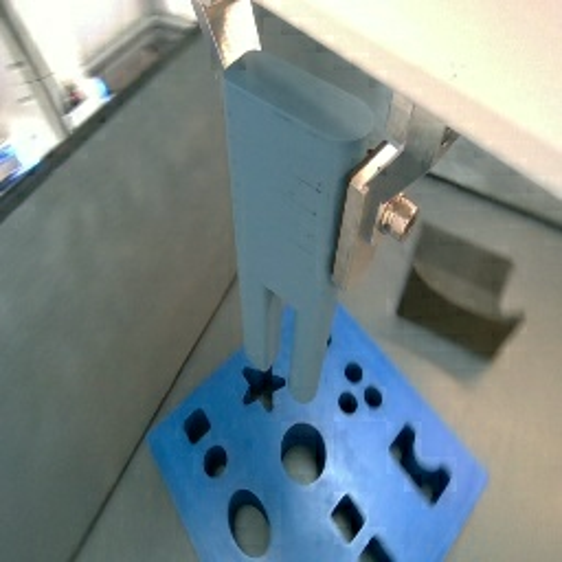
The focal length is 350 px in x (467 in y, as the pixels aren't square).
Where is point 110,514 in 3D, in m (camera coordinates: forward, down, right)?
(0.345, 0.176, -0.165)

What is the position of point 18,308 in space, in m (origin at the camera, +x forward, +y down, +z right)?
(0.314, 0.017, -0.236)

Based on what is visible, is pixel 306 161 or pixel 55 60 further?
pixel 55 60

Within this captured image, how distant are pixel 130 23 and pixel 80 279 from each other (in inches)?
32.28

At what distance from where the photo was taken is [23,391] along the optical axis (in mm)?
311

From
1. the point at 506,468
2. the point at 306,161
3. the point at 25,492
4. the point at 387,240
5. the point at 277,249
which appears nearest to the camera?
the point at 306,161

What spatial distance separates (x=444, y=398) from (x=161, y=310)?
338 mm

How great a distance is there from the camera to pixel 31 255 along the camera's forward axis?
324 mm

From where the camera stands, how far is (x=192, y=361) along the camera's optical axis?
423mm

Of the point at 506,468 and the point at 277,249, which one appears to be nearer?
the point at 277,249

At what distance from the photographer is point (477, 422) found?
381mm

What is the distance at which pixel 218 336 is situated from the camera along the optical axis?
1.438ft

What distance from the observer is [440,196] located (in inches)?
21.66

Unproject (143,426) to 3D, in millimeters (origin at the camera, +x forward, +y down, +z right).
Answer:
(380, 120, -145)

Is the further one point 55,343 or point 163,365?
point 163,365

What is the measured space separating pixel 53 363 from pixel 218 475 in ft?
0.589

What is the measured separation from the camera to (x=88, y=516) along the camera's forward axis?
33.7 centimetres

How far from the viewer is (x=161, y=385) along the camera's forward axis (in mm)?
396

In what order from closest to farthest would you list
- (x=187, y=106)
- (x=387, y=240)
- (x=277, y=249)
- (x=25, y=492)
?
(x=277, y=249)
(x=25, y=492)
(x=187, y=106)
(x=387, y=240)

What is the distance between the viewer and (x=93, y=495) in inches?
13.45

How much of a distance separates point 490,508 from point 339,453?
0.165 meters

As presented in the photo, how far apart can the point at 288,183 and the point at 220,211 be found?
1.143 ft

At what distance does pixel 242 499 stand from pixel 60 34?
0.505 m
